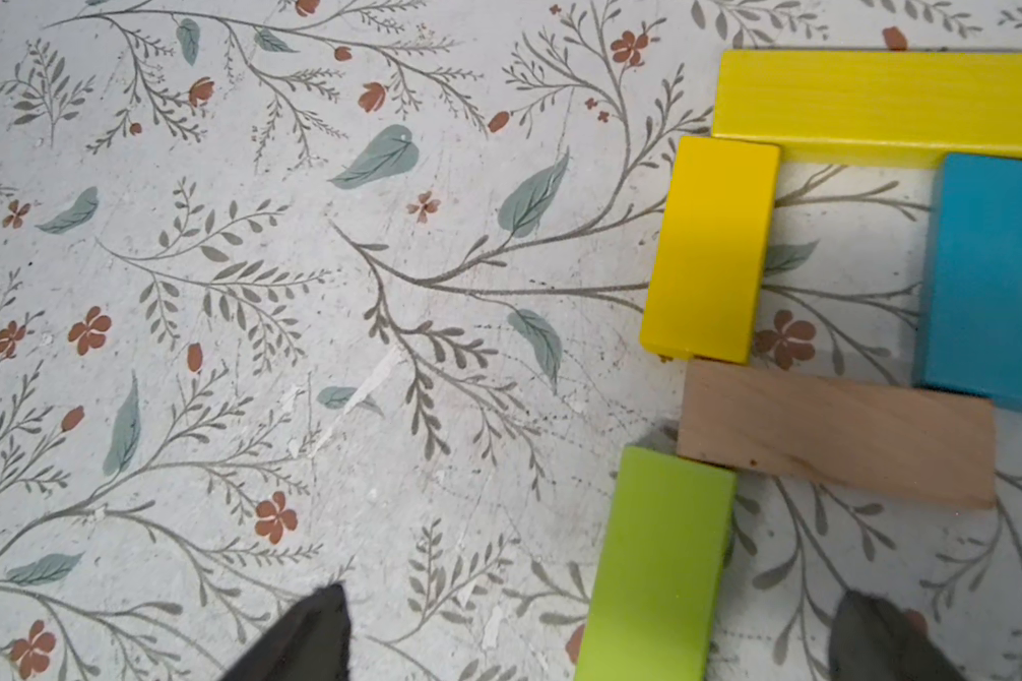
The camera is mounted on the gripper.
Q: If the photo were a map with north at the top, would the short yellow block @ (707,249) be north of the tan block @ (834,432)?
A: yes
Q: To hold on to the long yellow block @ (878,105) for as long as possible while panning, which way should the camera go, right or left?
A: right
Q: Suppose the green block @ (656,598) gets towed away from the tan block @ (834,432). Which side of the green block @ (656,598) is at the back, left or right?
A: right
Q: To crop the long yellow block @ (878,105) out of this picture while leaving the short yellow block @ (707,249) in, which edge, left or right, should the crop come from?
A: right
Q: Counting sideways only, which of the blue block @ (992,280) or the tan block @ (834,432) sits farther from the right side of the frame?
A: the tan block
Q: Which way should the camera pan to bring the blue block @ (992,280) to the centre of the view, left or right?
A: right
